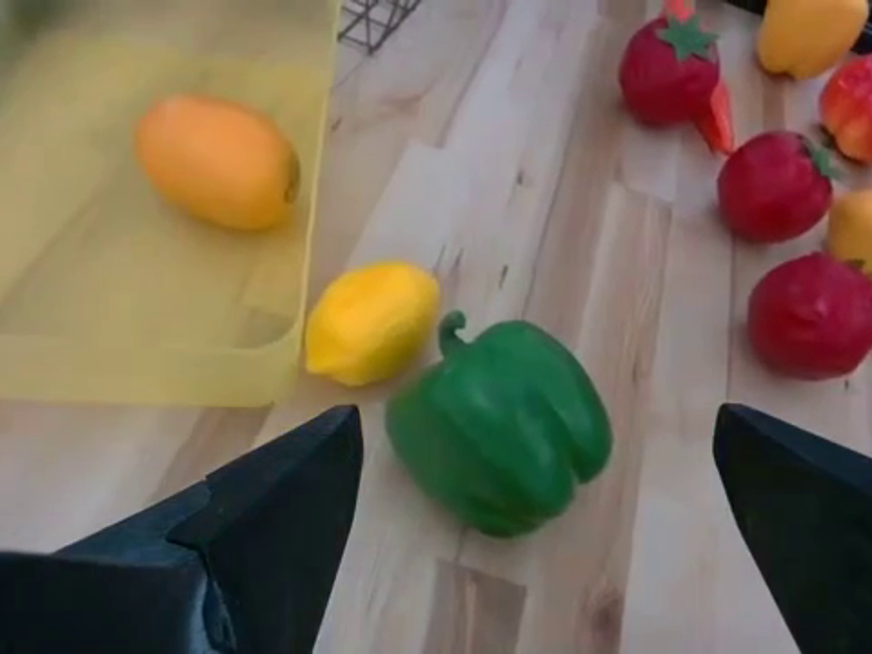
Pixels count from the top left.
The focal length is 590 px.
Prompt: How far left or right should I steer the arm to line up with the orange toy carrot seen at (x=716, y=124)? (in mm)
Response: About 157 mm to the right, I think.

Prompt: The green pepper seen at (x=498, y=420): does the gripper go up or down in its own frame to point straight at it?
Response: The gripper should go down.

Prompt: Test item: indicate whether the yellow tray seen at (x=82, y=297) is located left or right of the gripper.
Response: From what I can see, left.

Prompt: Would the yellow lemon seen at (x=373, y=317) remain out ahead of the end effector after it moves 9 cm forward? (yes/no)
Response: Yes.

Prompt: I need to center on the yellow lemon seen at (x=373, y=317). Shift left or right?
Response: Left, no doubt.

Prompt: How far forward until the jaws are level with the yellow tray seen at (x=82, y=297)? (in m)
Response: Something like 0.162 m.

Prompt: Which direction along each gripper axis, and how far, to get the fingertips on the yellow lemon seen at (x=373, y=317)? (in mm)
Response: Move 58 mm to the left, 23 mm down and 141 mm forward.

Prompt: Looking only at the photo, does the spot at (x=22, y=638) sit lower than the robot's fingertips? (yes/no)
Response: Yes.

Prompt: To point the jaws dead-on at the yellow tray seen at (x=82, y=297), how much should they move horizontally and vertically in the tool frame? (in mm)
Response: In the end effector's frame, pointing the fingers straight at the yellow tray seen at (x=82, y=297) calls for a shift of 197 mm to the left and 21 mm down.

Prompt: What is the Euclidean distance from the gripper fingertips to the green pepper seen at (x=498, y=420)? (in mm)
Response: It's 101 mm.

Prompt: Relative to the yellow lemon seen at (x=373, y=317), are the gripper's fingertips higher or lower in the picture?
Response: The gripper's fingertips are lower in the picture.

